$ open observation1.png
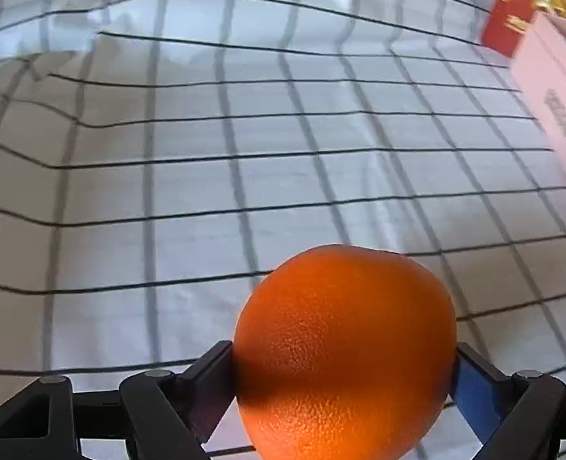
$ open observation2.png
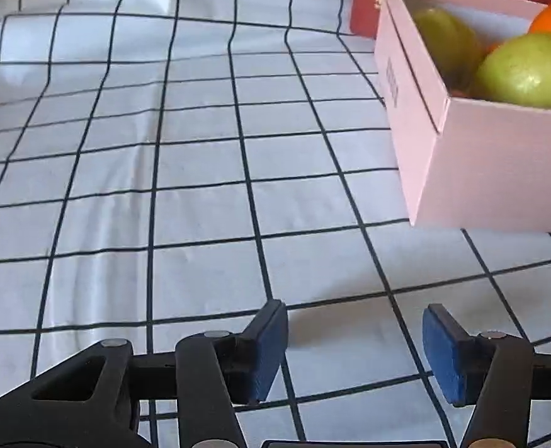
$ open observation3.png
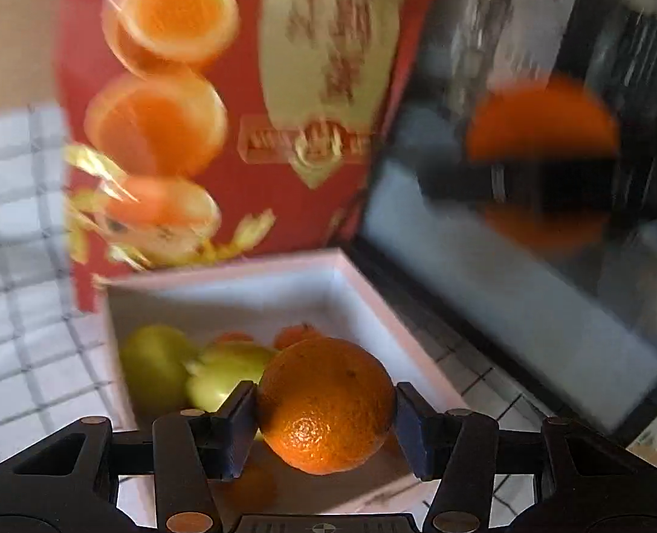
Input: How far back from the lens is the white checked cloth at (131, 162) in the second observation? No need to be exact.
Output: roughly 24 cm
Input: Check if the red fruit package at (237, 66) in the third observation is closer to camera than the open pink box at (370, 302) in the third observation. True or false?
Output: true
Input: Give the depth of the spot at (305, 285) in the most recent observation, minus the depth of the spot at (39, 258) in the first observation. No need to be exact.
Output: 16 cm
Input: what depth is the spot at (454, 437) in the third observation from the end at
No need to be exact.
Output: roughly 17 cm
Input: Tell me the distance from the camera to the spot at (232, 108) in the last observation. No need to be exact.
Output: roughly 27 cm
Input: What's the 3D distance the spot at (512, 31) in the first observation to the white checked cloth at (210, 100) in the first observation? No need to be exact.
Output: roughly 29 cm
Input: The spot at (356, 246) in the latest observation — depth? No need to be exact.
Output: roughly 46 cm
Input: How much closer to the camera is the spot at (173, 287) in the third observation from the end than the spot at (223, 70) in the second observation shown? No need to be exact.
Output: 12 cm
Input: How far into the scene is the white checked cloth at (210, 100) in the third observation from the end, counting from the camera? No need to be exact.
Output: roughly 30 cm
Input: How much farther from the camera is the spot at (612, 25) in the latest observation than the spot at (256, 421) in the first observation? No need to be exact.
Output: 13 cm
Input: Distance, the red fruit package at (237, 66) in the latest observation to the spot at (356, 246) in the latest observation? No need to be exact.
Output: roughly 24 cm
